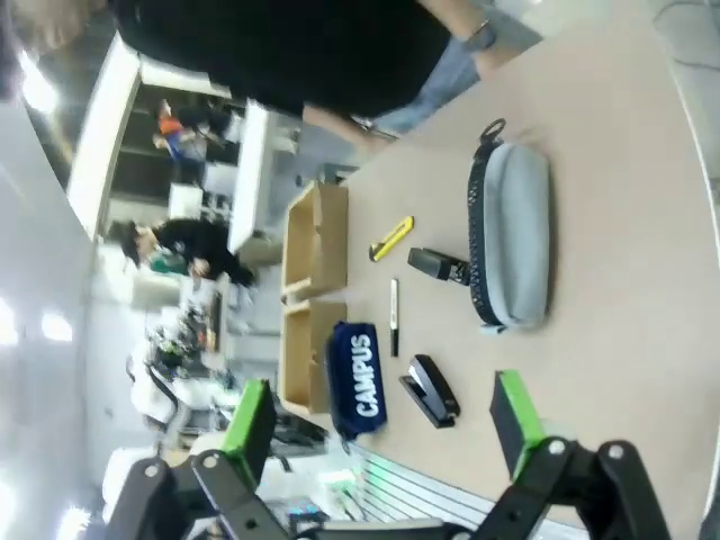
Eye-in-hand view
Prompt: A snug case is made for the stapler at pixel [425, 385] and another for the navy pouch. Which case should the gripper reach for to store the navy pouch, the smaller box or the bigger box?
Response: the bigger box

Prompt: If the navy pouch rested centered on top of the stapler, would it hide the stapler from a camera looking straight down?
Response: yes

